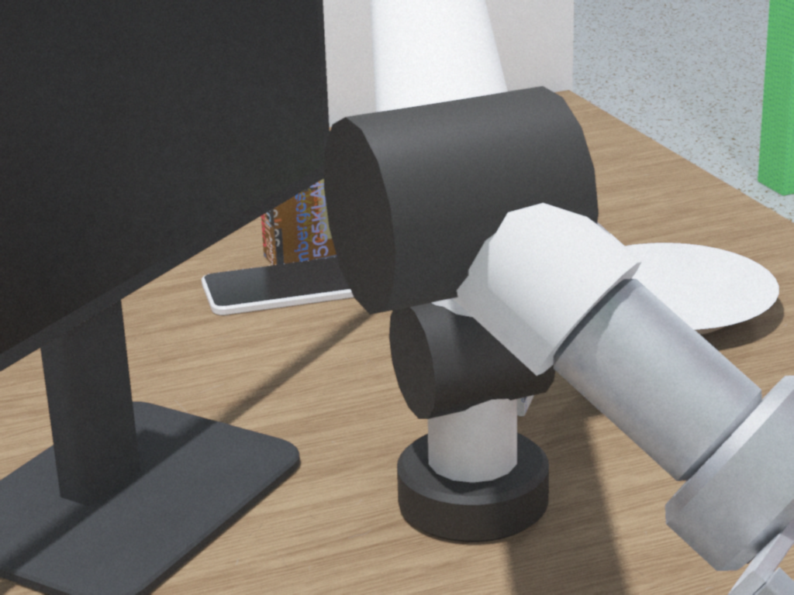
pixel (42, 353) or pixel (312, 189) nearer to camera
pixel (42, 353)
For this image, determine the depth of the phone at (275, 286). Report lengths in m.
1.42
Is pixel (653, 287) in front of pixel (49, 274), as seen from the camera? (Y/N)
N
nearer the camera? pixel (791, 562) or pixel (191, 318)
pixel (791, 562)
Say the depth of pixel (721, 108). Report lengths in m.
3.89
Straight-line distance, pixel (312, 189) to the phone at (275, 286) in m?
0.10
